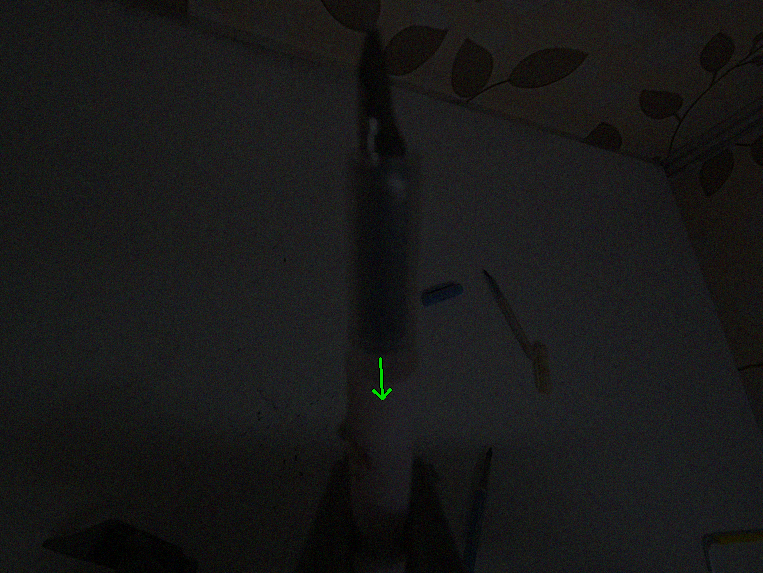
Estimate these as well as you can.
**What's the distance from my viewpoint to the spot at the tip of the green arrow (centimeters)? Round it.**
6 cm

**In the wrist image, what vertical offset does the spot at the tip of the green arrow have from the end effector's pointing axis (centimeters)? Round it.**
4 cm up

